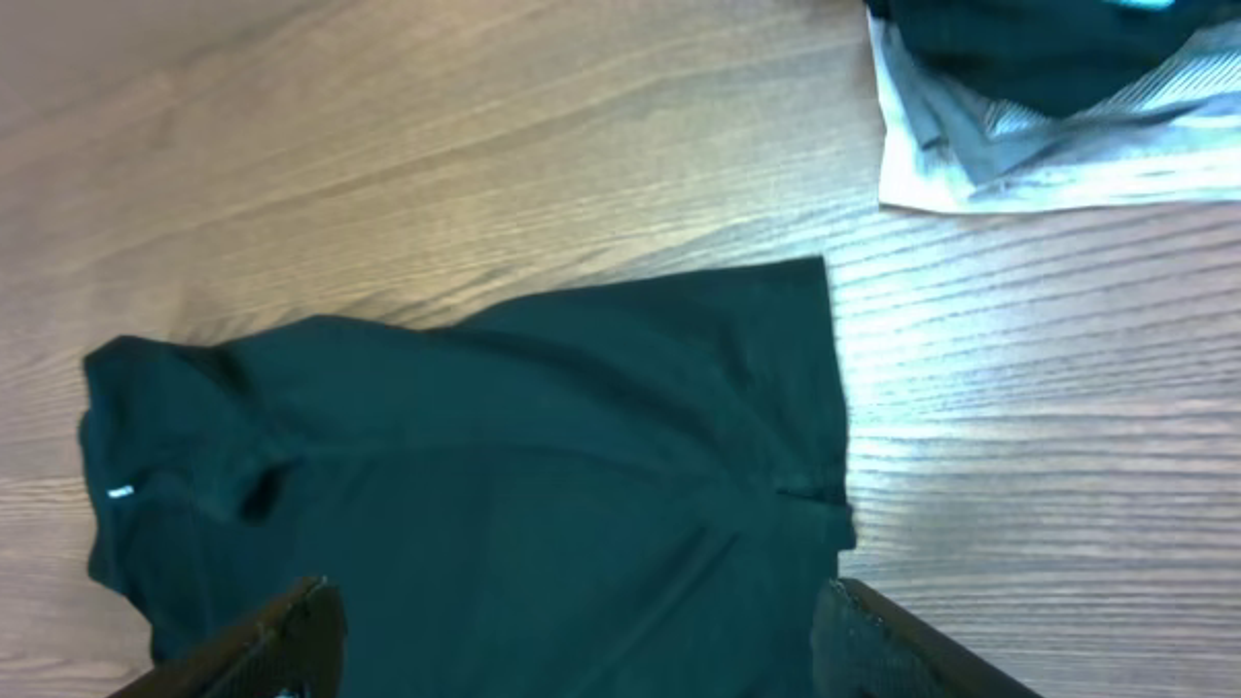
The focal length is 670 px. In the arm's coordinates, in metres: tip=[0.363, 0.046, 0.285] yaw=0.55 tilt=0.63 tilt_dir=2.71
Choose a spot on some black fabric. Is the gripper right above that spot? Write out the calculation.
Black fabric: at (548, 472)
Where the gripper would land: (776, 477)
Offset right in the image ~ -0.141 m
Offset up in the image ~ -0.003 m
Image right, in the arm's axes = (cos(yaw), sin(yaw)) = (cos(0.55), sin(0.55)) = (0.853, 0.523)
Image up, in the arm's axes = (-sin(yaw), cos(yaw)) = (-0.523, 0.853)
Move = offset right * image right + offset up * image up = -0.141 * (0.853, 0.523) + (-0.003) * (-0.523, 0.853) = (-0.119, -0.076) m
Target = tip + move = (0.363, 0.046) + (-0.119, -0.076) = (0.244, -0.030) m
Length of the move = sqrt((-0.119)**2 + (-0.076)**2) = 0.141 m
Lined up (within 0.02 m)? 0.141 >= 0.02, so no
